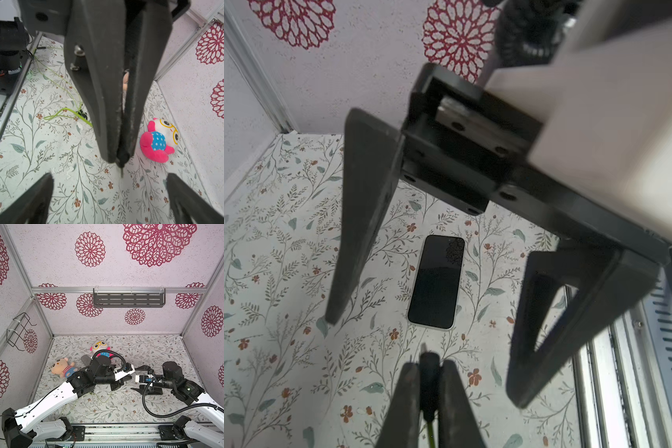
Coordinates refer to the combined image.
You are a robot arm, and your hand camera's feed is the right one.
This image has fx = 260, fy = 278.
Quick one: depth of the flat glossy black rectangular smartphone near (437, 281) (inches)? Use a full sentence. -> Along the camera's viewing axis, the flat glossy black rectangular smartphone near (437, 281) is 16.3 inches out.
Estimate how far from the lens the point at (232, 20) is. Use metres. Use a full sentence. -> From the viewpoint of this photo, the point at (232, 20) is 0.565 metres away.
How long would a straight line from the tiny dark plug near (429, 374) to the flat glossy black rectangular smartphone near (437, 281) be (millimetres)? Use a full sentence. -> The tiny dark plug near (429, 374) and the flat glossy black rectangular smartphone near (437, 281) sit about 332 millimetres from each other.
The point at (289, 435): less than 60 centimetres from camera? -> Yes.
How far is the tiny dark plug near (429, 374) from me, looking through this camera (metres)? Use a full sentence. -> The estimated depth of the tiny dark plug near (429, 374) from the camera is 0.085 metres.
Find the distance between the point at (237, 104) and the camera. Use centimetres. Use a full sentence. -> Relative to the camera, the point at (237, 104) sits at a depth of 62.0 centimetres.
